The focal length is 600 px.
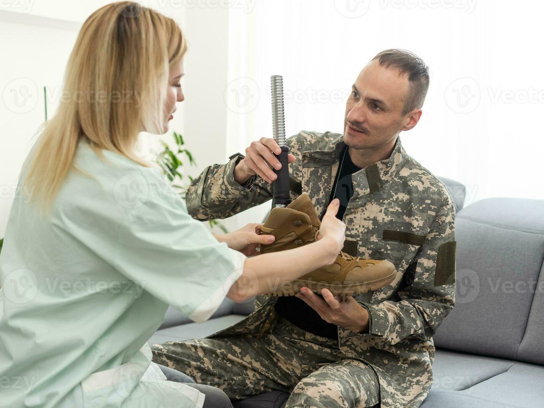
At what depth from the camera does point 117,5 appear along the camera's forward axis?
1.07 metres

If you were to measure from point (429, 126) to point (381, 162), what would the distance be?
42.1 inches

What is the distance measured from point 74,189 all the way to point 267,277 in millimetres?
356

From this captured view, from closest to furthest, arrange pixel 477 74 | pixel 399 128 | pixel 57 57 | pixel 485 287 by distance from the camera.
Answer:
pixel 399 128 < pixel 485 287 < pixel 477 74 < pixel 57 57

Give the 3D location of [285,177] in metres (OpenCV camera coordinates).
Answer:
(0.03, -0.06, 1.43)

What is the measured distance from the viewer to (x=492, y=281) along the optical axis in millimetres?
1911

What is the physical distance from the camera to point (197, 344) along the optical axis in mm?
1618

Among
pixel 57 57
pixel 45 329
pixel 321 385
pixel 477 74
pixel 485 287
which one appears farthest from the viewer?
pixel 57 57

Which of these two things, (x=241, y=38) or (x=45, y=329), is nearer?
(x=45, y=329)

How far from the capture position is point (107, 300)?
102cm

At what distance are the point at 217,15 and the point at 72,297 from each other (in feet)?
8.73

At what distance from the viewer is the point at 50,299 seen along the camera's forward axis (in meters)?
0.98

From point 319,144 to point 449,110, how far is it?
1002 millimetres

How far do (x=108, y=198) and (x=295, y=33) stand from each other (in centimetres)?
224

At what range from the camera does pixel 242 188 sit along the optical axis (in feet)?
5.28

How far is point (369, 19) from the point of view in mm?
2730

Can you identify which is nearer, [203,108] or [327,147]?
[327,147]

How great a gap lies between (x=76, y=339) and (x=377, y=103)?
3.22ft

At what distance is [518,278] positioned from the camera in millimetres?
1875

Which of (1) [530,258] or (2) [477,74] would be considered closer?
(1) [530,258]

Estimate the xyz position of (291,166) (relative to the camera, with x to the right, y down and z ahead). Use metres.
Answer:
(0.06, -0.11, 1.71)

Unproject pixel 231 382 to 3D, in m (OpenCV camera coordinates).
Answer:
(-0.11, 0.47, 1.56)

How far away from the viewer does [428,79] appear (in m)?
1.66
